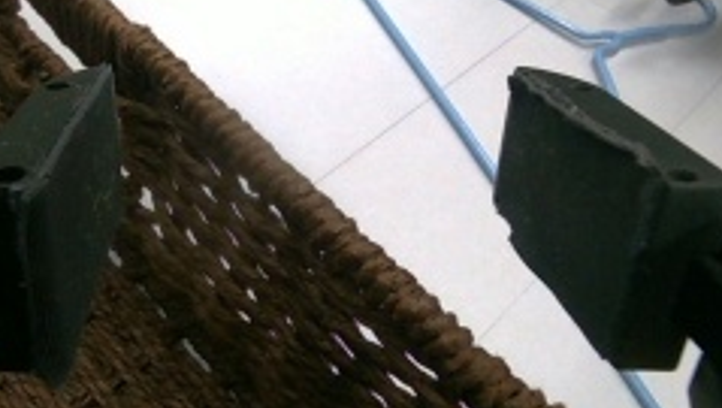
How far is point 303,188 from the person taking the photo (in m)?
0.139

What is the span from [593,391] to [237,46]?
0.218m

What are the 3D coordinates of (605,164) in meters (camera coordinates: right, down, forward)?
(0.032, -0.005, 0.092)

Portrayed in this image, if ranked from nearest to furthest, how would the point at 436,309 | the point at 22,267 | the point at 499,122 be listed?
the point at 22,267 → the point at 436,309 → the point at 499,122

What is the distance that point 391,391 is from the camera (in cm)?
14.4

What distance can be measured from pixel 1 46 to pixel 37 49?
0.073 ft

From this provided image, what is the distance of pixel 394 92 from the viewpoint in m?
0.325

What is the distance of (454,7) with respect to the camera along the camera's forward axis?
1.222 ft

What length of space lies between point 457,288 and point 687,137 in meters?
0.157

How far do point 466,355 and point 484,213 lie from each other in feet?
0.575

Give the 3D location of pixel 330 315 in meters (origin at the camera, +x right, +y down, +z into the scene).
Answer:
(-0.007, 0.025, 0.148)

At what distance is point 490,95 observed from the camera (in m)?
0.336

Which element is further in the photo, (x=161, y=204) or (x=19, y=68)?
(x=19, y=68)

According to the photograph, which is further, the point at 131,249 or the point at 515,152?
the point at 131,249

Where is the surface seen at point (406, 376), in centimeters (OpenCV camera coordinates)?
(0.9, 3.5, 13.8)

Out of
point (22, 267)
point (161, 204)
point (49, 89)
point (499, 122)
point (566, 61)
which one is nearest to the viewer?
point (22, 267)

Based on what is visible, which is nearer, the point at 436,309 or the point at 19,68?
the point at 436,309

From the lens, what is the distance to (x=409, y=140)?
309mm

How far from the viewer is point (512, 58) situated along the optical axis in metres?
0.355

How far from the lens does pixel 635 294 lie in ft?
0.293

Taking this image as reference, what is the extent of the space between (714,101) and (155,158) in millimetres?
303

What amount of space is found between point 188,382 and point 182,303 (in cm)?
2.8

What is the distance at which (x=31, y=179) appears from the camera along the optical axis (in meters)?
0.073
